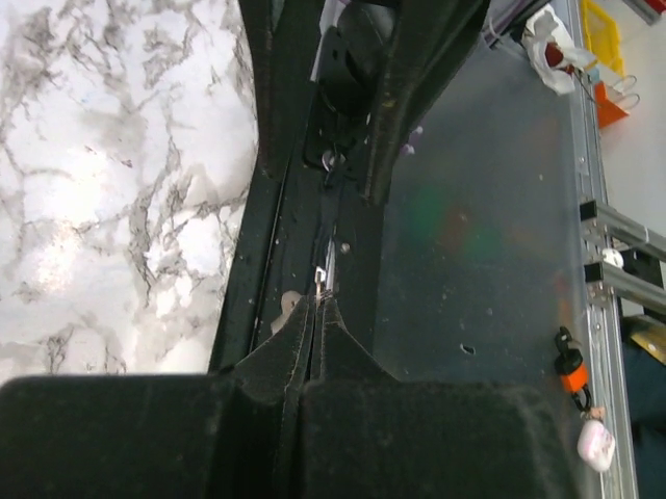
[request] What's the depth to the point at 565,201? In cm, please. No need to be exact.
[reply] ~66 cm.
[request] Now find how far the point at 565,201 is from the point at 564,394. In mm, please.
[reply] ~309 mm.
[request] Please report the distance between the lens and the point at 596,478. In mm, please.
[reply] ~540 mm.
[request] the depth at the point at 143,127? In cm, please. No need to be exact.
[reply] ~37 cm.
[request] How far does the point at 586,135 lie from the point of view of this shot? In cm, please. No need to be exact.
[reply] ~75 cm.
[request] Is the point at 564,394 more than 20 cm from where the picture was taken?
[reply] Yes.
